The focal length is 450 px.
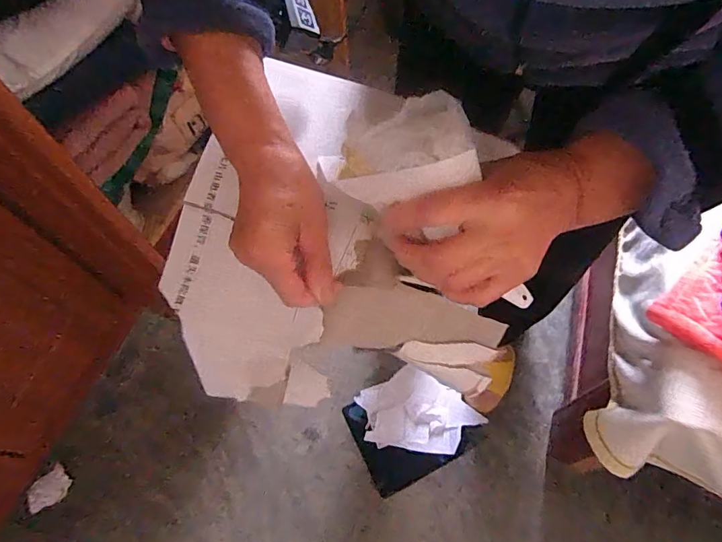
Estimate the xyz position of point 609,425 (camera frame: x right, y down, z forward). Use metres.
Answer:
(0.321, 0.199, 0.588)

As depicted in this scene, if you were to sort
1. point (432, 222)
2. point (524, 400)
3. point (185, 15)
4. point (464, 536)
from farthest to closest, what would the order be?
point (524, 400)
point (464, 536)
point (185, 15)
point (432, 222)

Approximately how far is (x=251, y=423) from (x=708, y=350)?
81.5cm

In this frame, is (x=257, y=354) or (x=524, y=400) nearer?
(x=257, y=354)

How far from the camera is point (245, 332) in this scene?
36.8 centimetres

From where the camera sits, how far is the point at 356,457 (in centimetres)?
94.9

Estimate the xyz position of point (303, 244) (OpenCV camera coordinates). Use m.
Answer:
(-0.039, -0.019, 0.308)

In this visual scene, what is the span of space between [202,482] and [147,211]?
600 mm

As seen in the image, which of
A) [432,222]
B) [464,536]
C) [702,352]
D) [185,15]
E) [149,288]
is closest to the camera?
[432,222]

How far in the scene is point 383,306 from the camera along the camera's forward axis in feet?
1.370

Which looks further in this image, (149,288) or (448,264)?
(149,288)

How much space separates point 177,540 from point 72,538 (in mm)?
195

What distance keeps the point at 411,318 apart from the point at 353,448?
24.35 inches

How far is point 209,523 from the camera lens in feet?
3.083

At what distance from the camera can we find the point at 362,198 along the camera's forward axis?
0.289 metres

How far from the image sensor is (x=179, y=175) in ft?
3.569

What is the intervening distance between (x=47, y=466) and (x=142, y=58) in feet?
2.732

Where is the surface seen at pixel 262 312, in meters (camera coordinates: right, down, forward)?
(-0.079, 0.033, 0.368)

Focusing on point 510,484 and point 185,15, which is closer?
point 185,15

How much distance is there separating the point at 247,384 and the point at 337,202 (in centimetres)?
15.8

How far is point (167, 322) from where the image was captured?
1122 mm

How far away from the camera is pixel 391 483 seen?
39.20 inches

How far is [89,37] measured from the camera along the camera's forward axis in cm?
79.6
